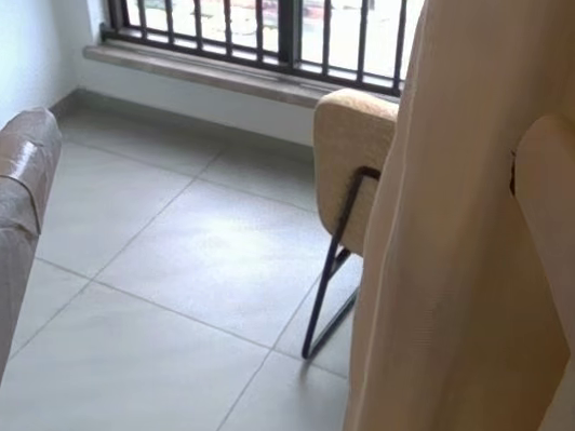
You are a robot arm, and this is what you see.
Question: Could you work out the distance between the point at (119, 332) and the point at (143, 309), in feet? Just the number.
Answer: 0.3

Question: Camera distance of the point at (198, 148), in feet? Just the number.
Answer: 8.5

Question: Along the viewing direction, how far away is the point at (143, 309), in feet? Just the number.
Answer: 6.4

Question: Between the point at (119, 332) and the point at (141, 42), which is further from where the shot was taken?
Answer: point at (141, 42)

Question: Guess how far the point at (226, 174) is from the lens. (Unit: feet) Just the number.
Answer: 8.1

Question: distance camera the point at (97, 96)
(Unit: feet) Just the number.
Answer: 9.2

Question: I need to know: is the point at (206, 39) over 6 ft from the camera? Reply YES or NO.
Answer: YES

Question: Estimate, in the real 3D scene, the distance from the point at (206, 39) to the point at (141, 42). (Unit: feet) Just the number.
Answer: 1.0

